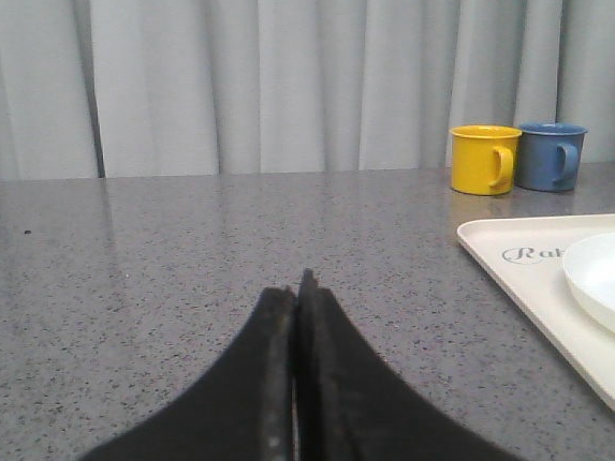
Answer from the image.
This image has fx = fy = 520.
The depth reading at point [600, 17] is 670 millimetres.
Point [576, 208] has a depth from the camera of 544 millimetres.
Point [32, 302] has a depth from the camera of 371 millimetres.
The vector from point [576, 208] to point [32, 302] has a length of 503 millimetres.
